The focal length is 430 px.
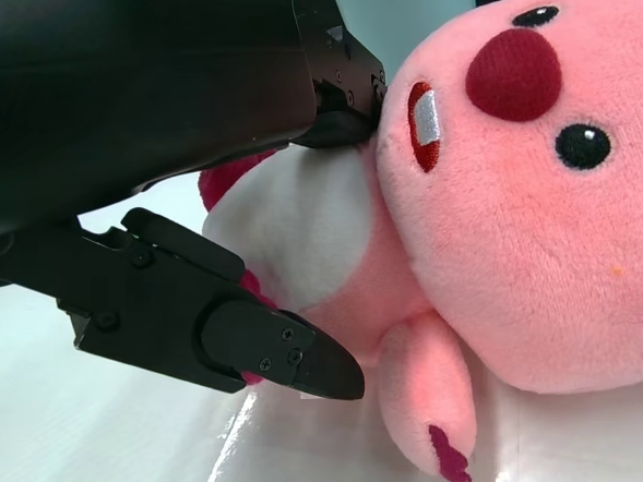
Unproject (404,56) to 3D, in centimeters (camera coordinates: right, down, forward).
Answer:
(5.2, -11.6, 27.0)

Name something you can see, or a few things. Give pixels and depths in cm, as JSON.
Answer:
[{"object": "doll", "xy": [514, 199], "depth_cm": 9.4}]

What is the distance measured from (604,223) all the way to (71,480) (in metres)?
0.220

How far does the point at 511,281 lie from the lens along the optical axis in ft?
0.317

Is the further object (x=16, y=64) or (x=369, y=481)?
(x=369, y=481)

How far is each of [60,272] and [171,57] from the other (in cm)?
4.3

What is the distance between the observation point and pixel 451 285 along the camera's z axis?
10.8 centimetres

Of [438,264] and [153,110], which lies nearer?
[153,110]

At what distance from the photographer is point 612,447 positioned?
0.401ft

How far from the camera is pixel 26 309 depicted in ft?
1.036

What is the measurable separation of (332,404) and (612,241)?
0.115 m

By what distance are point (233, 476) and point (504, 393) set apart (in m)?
0.102

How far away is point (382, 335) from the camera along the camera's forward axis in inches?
5.38

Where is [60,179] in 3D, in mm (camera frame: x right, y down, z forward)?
(-35, -8, 58)

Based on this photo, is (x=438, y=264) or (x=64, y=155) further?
(x=438, y=264)

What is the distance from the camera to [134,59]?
6.1 centimetres

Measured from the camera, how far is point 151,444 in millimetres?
183

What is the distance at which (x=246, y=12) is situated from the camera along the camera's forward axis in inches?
2.93
